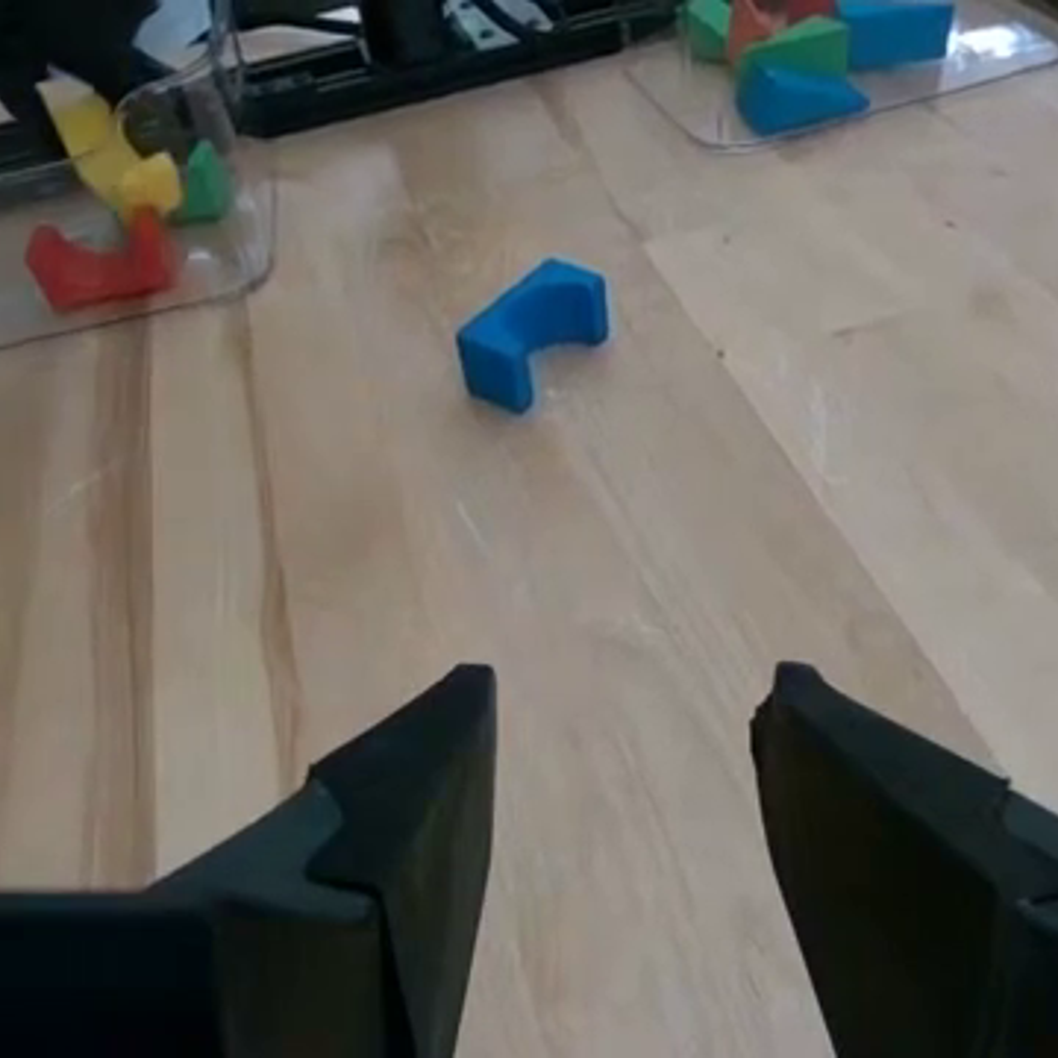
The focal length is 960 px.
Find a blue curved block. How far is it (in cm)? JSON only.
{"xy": [545, 312], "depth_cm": 39.3}
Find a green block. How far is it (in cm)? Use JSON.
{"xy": [806, 48], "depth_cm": 50.4}
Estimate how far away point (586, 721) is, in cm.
28.6
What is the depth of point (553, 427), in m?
0.37
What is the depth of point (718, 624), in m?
0.30
